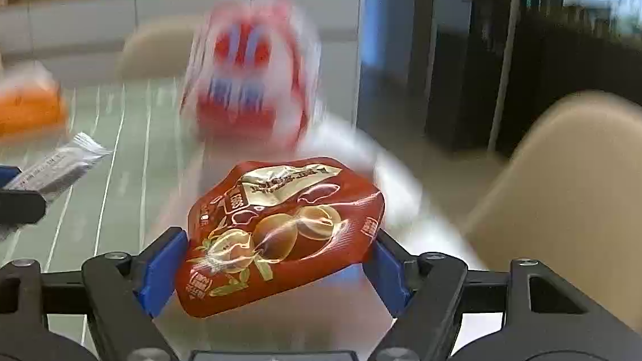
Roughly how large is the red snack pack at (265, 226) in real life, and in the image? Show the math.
Physical size ~ 6.3 cm
Opposite edges: (188, 252), (377, 189)
Apparent size = sqrt((377 - 188)**2 + (252 - 189)**2) = 199 px
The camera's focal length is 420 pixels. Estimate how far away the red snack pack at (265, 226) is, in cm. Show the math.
Depth = focal length * physical size / apparent size = 420 * 6.3 / 199 = 13.3 cm
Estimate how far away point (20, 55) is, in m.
1.399
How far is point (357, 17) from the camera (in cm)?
159.8
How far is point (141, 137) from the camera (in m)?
0.679
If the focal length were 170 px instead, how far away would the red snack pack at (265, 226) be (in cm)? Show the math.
Depth = focal length * physical size / apparent size = 170 * 6.3 / 199 = 5.4 cm
